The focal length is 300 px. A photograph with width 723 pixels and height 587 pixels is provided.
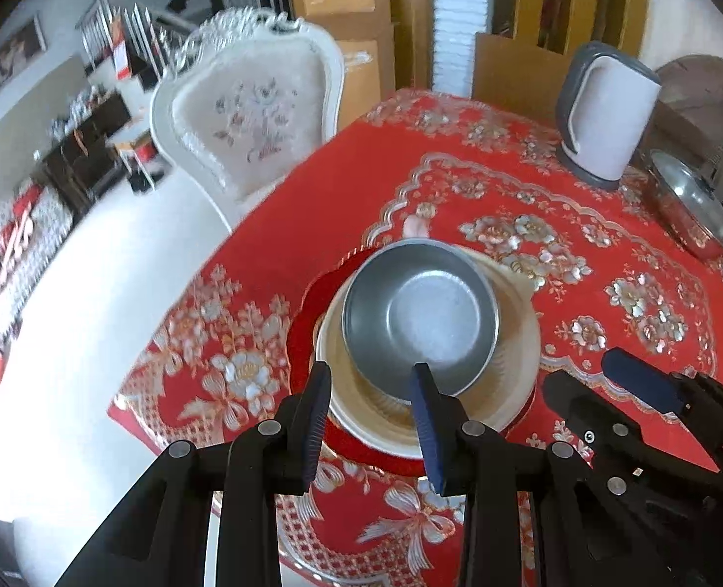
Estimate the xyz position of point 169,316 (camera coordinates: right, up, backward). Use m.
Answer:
(-0.232, -0.026, -0.314)

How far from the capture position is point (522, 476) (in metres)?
0.06

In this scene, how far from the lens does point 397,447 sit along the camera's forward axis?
0.16 metres

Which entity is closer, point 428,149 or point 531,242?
point 531,242

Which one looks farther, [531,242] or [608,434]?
[531,242]

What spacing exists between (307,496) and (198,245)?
1.49 m

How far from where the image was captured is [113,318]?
1.22m

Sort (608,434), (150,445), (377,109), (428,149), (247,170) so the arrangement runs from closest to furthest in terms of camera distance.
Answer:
1. (608,434)
2. (150,445)
3. (428,149)
4. (377,109)
5. (247,170)

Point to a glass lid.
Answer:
(692, 210)

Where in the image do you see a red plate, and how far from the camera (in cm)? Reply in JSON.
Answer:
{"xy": [309, 298], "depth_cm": 25.6}

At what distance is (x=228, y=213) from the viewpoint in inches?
28.95

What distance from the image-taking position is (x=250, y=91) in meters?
0.56

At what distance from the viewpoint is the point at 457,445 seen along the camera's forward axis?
0.240ft

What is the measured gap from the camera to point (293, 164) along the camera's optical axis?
2.470ft

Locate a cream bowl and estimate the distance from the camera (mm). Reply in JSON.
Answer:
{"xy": [520, 333], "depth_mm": 178}

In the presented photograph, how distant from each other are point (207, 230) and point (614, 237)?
1651mm

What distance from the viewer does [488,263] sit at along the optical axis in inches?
7.78

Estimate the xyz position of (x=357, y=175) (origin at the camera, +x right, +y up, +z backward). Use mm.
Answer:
(-6, 169, -413)

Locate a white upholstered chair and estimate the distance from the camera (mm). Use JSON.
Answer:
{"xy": [255, 121], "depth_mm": 615}

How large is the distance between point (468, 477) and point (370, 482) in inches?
7.22

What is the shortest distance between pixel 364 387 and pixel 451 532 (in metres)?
0.15
